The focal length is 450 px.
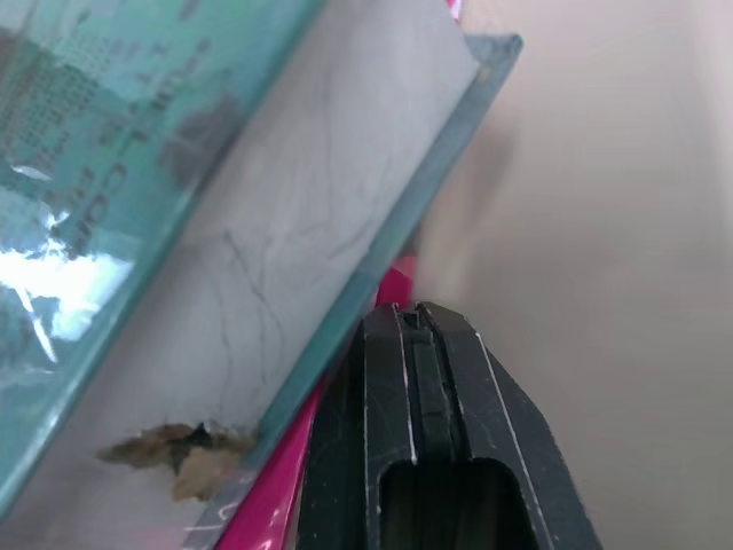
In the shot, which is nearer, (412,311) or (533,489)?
(533,489)

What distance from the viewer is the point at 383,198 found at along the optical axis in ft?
0.24

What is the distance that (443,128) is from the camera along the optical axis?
78mm

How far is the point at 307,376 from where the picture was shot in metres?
0.07

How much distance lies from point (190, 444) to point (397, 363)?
0.04m

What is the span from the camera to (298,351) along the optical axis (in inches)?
2.88

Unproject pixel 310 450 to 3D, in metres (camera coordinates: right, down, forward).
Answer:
(-0.007, 0.023, 0.059)

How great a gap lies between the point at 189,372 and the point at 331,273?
0.03 meters

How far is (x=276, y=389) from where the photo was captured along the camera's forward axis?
0.240 ft

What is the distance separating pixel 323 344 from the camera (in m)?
0.07

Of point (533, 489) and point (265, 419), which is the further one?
point (265, 419)

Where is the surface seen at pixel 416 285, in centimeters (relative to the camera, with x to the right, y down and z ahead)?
(1.2, 0.2, 10.2)

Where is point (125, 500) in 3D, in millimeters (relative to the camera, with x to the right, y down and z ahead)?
(-36, 35, 69)

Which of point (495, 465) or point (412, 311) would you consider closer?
point (495, 465)

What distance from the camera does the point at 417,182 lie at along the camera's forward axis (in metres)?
0.08

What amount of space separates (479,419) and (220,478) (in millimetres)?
44

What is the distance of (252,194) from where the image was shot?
6.0 centimetres

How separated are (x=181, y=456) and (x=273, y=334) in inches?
0.94

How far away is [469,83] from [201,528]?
8.8 centimetres

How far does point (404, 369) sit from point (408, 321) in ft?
0.04

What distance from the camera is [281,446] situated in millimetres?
76
